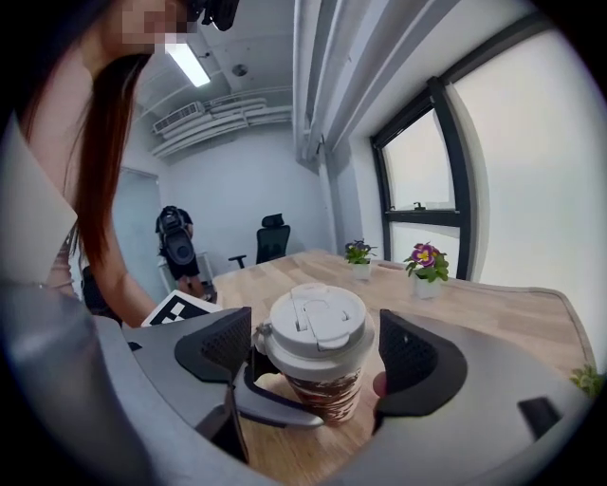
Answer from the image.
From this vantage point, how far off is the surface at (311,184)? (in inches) I'd estimate 92.6 in.
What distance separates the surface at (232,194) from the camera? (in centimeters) About 225.9 cm from the camera.
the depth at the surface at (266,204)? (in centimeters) The depth is 234.5 cm.
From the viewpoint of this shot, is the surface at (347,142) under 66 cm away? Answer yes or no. no
